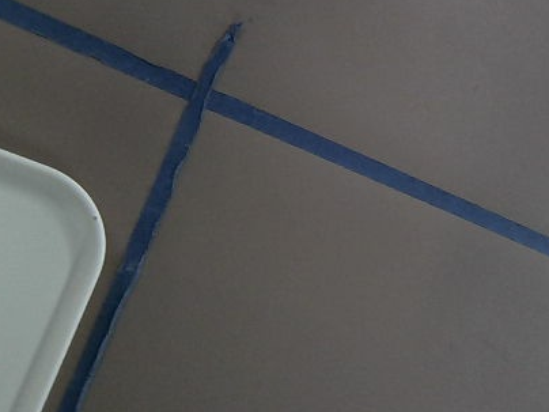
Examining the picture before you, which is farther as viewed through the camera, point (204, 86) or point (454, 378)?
point (454, 378)

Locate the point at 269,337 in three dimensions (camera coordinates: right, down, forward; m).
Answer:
(-0.002, 0.062, 0.302)

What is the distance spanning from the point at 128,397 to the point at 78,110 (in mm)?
126

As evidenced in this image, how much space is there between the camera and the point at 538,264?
344mm

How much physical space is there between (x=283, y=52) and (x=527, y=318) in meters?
0.196

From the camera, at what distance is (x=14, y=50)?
274 mm

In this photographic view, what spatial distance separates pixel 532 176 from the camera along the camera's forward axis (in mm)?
344

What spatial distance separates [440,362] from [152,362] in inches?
5.72

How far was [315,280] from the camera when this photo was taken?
30.8cm

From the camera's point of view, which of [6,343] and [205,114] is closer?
[6,343]

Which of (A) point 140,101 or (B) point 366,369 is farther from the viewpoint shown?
(B) point 366,369

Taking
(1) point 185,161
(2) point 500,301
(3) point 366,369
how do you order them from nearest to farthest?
1. (1) point 185,161
2. (3) point 366,369
3. (2) point 500,301

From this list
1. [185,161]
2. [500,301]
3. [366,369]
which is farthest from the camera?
[500,301]

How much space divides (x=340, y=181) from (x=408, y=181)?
3.8cm

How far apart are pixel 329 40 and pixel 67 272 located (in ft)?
0.533

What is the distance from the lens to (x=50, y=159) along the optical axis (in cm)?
27.7

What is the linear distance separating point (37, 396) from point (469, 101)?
0.250 m

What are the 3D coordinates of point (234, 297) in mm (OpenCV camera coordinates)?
(-18, 42, 297)

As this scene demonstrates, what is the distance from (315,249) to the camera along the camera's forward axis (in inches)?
12.14

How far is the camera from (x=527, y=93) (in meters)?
0.344

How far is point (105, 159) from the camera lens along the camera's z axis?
28.3cm

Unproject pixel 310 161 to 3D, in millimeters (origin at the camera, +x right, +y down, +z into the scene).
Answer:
(18, -22, 308)

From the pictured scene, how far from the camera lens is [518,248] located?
341mm
